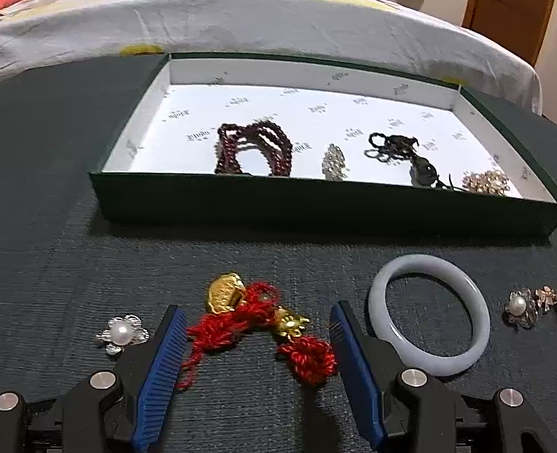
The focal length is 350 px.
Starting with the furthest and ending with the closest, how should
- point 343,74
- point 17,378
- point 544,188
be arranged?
point 343,74
point 544,188
point 17,378

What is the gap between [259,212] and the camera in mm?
181

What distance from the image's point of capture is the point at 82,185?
20.5 centimetres

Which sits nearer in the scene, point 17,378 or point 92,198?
point 17,378

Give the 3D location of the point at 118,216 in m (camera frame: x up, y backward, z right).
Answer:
(0.006, -0.177, -0.089)

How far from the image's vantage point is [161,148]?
23.6cm

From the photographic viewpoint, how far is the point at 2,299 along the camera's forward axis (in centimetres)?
13.4

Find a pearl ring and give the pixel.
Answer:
(520, 309)

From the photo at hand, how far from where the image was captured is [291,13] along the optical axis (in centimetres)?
48.6

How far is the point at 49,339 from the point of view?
0.415ft

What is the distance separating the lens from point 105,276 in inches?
6.14

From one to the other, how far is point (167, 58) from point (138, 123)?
11.2cm

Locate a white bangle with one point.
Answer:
[446, 366]

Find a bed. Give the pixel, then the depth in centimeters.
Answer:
(199, 14), 47.2 centimeters

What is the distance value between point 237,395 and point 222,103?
0.249 metres

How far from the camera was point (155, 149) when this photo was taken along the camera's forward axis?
0.235 meters

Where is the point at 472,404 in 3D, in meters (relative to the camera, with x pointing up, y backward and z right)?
(-0.046, -0.071, 0.051)

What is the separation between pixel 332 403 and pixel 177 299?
8.3 centimetres

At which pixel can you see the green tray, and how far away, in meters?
(311, 205), 0.179 meters

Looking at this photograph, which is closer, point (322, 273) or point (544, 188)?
point (322, 273)

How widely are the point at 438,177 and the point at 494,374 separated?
5.77 inches

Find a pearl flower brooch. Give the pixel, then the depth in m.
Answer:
(121, 333), 0.130 m
